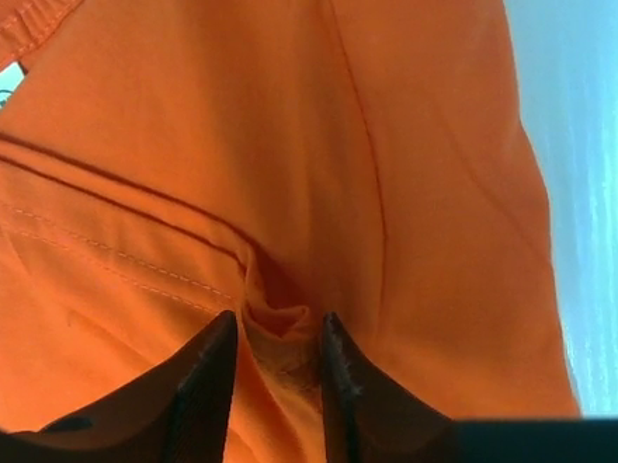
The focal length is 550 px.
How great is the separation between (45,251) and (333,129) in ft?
0.320

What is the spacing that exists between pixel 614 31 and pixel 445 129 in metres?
0.040

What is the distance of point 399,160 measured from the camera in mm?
132

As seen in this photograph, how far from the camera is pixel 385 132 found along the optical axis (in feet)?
0.429

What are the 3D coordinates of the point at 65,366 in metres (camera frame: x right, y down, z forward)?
(-0.089, 0.050, 0.197)

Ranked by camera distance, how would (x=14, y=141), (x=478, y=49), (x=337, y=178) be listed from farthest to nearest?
(x=14, y=141) → (x=337, y=178) → (x=478, y=49)

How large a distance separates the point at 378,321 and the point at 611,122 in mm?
73

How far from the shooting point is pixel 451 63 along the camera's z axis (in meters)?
0.121

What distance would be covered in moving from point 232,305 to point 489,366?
2.80 inches

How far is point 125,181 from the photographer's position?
0.160m

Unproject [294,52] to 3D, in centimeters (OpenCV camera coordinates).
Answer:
(-0.4, -4.3, 13.5)

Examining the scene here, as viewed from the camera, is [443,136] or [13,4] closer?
[443,136]

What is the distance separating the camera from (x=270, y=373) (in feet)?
0.491

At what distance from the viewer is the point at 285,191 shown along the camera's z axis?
0.145 meters

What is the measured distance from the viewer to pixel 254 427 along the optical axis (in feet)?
0.529

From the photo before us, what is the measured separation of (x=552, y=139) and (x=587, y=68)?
0.054ft

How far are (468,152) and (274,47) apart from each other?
2.09 inches

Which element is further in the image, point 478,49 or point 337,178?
point 337,178

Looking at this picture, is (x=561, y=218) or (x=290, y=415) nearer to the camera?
(x=561, y=218)

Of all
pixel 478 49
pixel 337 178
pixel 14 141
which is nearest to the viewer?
pixel 478 49

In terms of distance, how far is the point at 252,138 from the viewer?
5.68 inches

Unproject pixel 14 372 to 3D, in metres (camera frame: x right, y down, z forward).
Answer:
(-0.113, 0.054, 0.205)

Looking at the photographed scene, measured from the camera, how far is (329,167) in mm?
140
